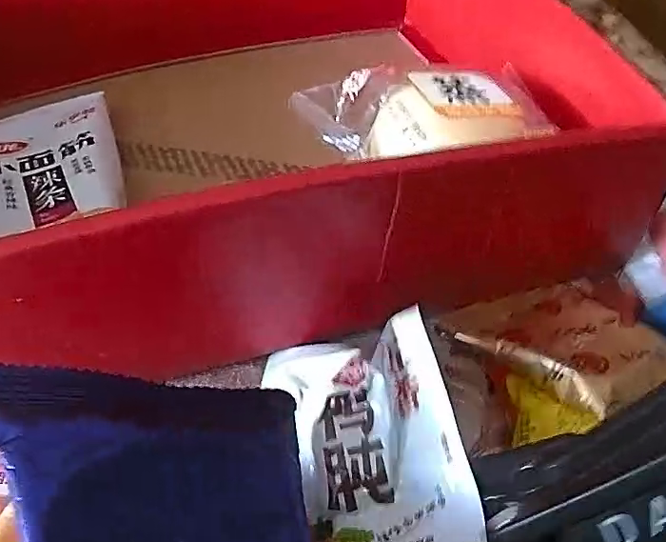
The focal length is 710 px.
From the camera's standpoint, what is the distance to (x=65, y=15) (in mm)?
285

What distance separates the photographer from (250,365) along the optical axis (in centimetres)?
21.5

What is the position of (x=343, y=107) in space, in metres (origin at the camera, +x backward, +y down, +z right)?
(-0.260, -0.061, 0.006)

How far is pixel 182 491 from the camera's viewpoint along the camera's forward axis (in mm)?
132

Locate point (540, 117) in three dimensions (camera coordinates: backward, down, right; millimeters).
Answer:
(-250, -57, 77)

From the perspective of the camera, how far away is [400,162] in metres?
0.18

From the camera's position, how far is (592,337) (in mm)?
209

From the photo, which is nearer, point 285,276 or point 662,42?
point 285,276

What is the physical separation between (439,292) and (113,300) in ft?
0.34

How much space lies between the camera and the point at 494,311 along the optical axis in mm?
238

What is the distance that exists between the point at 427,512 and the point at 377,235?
7.3cm

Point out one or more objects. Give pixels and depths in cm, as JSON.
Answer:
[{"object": "white spicy-strip packet", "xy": [32, 170], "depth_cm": 24.0}, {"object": "wrapped steamed cake", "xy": [437, 110], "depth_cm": 23.5}, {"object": "red box", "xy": [190, 278], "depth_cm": 17.7}]

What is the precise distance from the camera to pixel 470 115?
23.6 cm

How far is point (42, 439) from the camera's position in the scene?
0.13 metres

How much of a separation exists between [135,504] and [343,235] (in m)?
0.09

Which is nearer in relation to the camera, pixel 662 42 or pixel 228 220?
pixel 228 220

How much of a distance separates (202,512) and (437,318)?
12.3cm

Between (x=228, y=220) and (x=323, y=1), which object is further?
(x=323, y=1)
